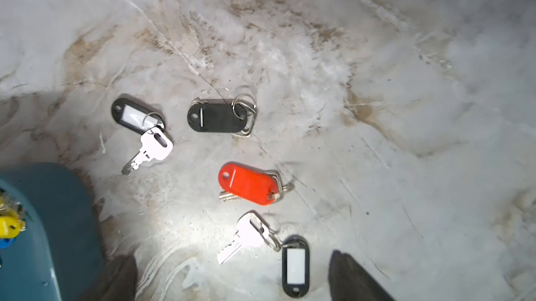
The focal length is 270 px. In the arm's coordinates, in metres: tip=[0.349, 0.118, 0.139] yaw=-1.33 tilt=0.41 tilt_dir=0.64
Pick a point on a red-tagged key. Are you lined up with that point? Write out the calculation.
Red-tagged key: pixel (244, 182)
Where the gripper would land: (262, 165)
Gap right in the picture ≈ -0.014 m
Gap up in the picture ≈ -0.013 m
Picture right, in the arm's axes = (cos(yaw), sin(yaw)) = (cos(-1.33), sin(-1.33)) = (0.238, -0.971)
Picture up, in the arm's axes = (-sin(yaw), cos(yaw)) = (0.971, 0.238)
Move = gap right · picture right + gap up · picture up = -0.014 · (0.238, -0.971) + (-0.013) · (0.971, 0.238) = (-0.016, 0.011) m
Goal = tip + move = (0.349, 0.118) + (-0.016, 0.011) = (0.333, 0.129) m
Distance to move = √((-0.016)² + 0.011²) = 0.019 m
Lined up (within 0.02 m)? 0.019 < 0.02, so yes
